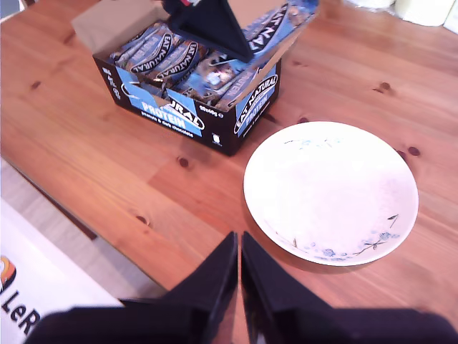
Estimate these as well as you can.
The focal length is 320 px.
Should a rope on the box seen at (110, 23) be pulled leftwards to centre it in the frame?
no
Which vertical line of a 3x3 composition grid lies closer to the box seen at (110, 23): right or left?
left
